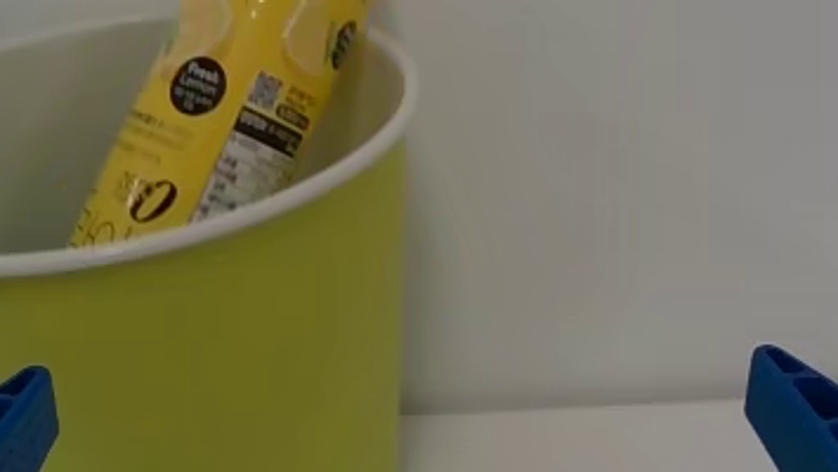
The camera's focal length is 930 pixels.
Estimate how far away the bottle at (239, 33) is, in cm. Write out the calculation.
Actual span ~ 6.1 cm
Edges: (180, 5), (333, 79)
Apparent span = sqrt((333 - 180)**2 + (79 - 5)**2) = 170 px
Depth = focal length * actual span / apparent span = 930 * 6.1 / 170 = 33.4 cm
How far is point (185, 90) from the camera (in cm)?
32.1
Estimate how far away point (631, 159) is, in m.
0.434
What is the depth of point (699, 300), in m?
0.470
